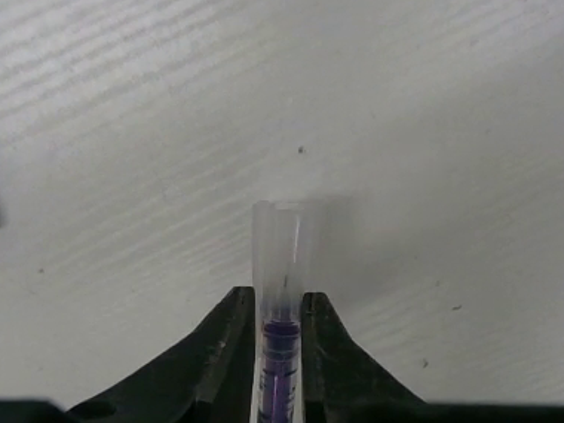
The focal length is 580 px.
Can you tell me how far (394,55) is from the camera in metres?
0.15

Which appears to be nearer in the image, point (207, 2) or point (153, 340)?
point (207, 2)

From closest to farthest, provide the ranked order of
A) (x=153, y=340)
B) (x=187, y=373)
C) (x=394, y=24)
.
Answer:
1. (x=187, y=373)
2. (x=394, y=24)
3. (x=153, y=340)

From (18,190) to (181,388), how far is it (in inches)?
4.25

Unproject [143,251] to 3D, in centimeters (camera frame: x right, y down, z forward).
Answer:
(-4.0, 1.2, 16.9)

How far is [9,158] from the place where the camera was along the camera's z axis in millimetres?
165

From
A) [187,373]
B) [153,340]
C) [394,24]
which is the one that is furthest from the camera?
[153,340]

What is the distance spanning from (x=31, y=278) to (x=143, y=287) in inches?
1.31

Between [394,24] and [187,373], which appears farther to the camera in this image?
[394,24]

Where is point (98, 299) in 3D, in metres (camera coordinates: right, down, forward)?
(-0.055, 0.026, 0.173)

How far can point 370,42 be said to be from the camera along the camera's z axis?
15.5 centimetres

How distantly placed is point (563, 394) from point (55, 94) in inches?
6.82

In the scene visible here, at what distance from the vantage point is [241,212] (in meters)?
0.17

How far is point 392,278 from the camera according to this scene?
168mm

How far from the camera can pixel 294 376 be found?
0.500 ft

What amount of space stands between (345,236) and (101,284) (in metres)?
0.07

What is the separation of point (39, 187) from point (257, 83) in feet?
0.23

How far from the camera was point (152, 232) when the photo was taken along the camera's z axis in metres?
0.17

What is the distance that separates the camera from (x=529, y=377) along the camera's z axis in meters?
0.17

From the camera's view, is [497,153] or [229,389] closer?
[229,389]

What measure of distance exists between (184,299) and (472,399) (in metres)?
0.09

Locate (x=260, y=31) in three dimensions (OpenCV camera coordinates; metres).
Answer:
(-0.006, -0.047, 0.155)

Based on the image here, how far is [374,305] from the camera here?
0.557 feet
